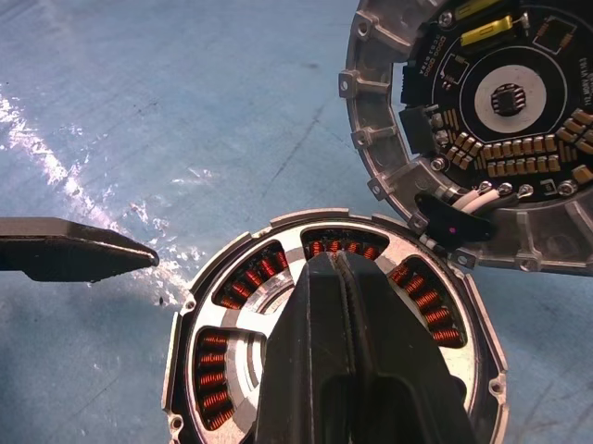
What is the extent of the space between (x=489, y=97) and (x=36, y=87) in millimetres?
315

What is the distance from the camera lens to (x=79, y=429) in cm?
13.7

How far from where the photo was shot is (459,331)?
103 millimetres

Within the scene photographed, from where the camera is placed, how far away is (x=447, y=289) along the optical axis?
105 mm

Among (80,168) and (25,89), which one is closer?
(80,168)

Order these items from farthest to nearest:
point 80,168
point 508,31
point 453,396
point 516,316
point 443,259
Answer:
point 80,168 > point 516,316 > point 443,259 > point 508,31 > point 453,396

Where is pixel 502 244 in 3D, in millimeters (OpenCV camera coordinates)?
(56, 6, 97)

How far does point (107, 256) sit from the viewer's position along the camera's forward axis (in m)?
0.130

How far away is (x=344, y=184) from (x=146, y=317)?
4.37 inches

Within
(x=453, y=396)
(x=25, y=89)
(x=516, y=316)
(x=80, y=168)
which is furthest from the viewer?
(x=25, y=89)

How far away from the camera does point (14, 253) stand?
0.122m

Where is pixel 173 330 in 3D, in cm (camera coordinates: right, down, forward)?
(-3.5, 3.2, 10.9)

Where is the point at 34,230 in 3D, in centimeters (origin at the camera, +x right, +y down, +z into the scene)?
(-8.6, 0.2, 12.1)

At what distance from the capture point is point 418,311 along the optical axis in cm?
11.0

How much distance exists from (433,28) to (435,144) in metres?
0.030

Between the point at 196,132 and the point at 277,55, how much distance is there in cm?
8.7

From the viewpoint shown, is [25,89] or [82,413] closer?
[82,413]

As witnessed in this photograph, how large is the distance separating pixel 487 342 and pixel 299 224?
0.213ft

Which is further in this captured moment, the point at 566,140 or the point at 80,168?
the point at 80,168

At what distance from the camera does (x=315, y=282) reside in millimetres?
77

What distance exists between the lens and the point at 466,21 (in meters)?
0.085

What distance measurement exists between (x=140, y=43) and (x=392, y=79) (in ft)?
0.869

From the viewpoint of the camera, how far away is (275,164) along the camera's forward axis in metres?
0.201
